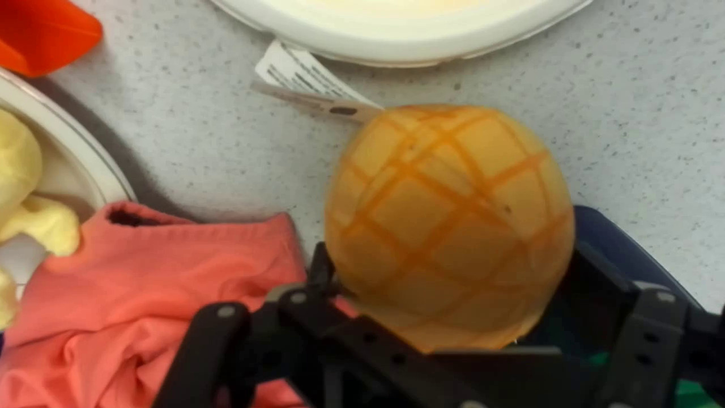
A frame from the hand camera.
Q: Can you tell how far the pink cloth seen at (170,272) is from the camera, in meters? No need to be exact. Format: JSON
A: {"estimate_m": 0.20}
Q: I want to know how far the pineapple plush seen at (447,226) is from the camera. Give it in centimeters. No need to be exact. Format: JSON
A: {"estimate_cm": 12}
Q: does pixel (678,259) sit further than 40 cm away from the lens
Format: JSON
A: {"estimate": false}
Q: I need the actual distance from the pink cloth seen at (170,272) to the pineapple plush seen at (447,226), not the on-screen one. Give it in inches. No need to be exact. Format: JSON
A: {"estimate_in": 6}
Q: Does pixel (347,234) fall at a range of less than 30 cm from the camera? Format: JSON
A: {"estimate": true}
